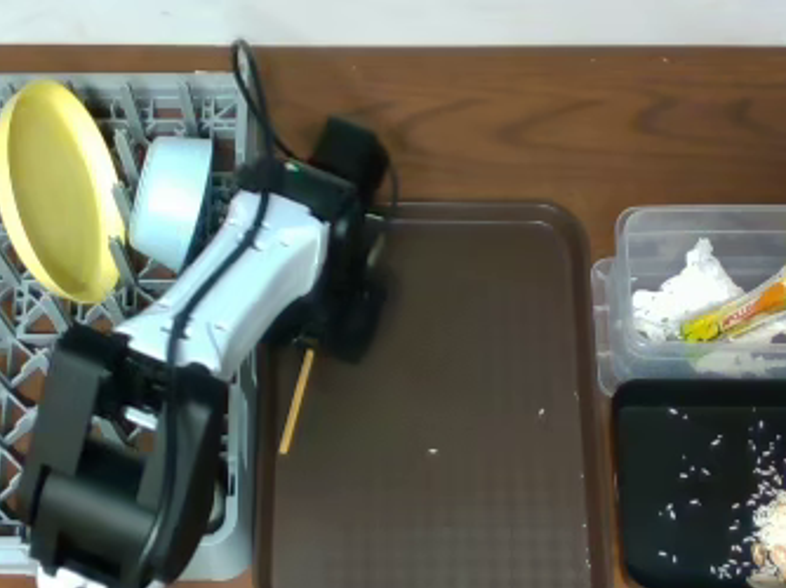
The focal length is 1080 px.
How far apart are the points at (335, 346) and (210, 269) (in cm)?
27.0
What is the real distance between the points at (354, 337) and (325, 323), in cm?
2.7
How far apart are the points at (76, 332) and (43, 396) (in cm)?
3.7
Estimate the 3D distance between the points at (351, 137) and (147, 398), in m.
0.299
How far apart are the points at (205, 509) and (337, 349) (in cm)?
30.9
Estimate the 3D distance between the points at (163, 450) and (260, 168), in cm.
24.4
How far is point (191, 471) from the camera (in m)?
0.550
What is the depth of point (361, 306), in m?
0.874
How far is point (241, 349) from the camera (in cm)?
63.0
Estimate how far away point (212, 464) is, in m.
0.587
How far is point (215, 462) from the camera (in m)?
0.590
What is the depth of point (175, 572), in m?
0.598
